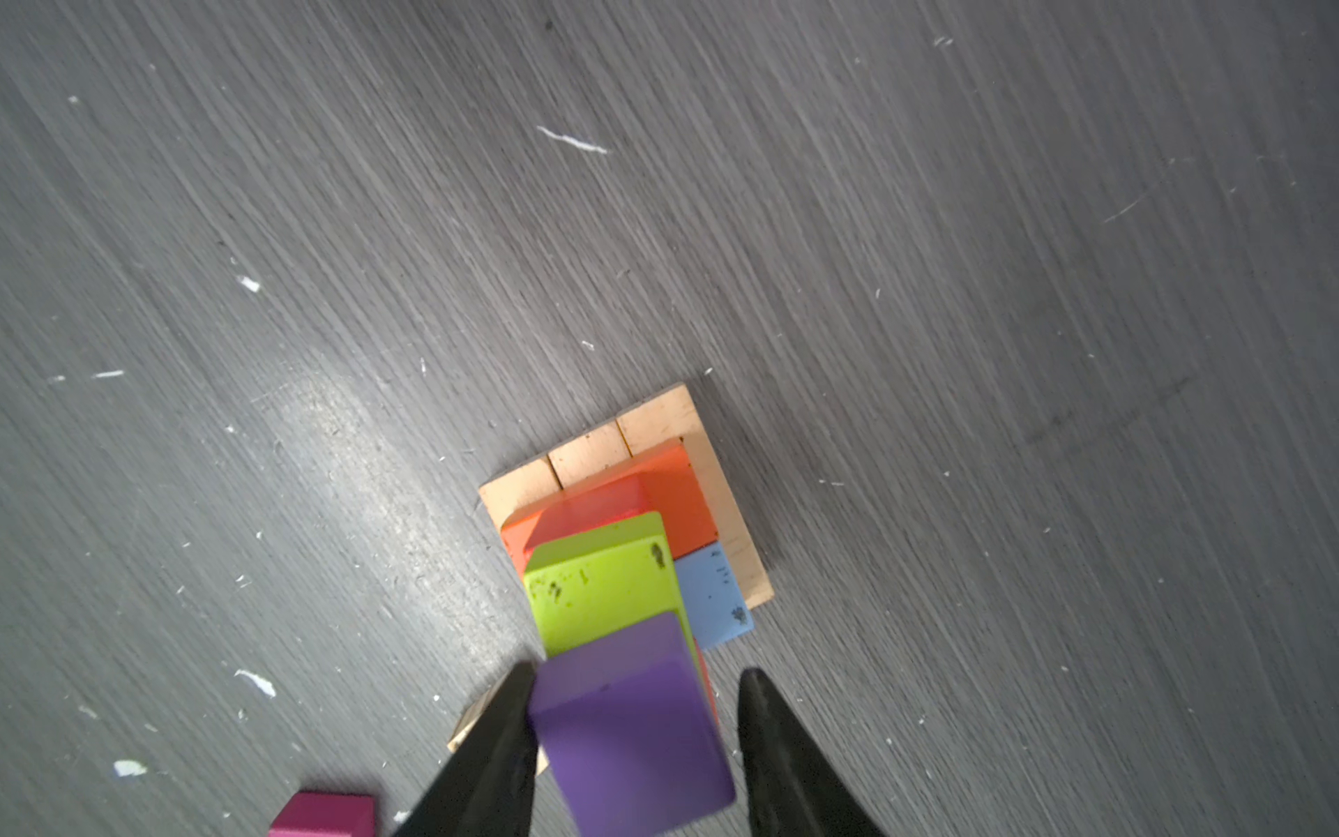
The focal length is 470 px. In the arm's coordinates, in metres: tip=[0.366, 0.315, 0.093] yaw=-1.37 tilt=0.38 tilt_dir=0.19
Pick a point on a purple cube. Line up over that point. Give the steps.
Purple cube: pixel (630, 731)
Where the gripper would land: (637, 689)
Error right in the picture ≈ -0.002 m
Error up in the picture ≈ 0.000 m
Picture right, in the arm's axes = (cos(yaw), sin(yaw)) = (cos(-1.37), sin(-1.37)) = (0.199, -0.980)
Picture up, in the arm's axes = (-sin(yaw), cos(yaw)) = (0.980, 0.199)
Move = error right × picture right + error up × picture up = -0.002 × (0.199, -0.980) + 0.000 × (0.980, 0.199) = (0.000, 0.002) m
New position = tip + move = (0.366, 0.315) + (0.000, 0.002) = (0.366, 0.317) m
Distance to move = √(0.000² + 0.002²) = 0.002 m
Already lined up (within 0.02 m)? 0.002 < 0.02, so yes
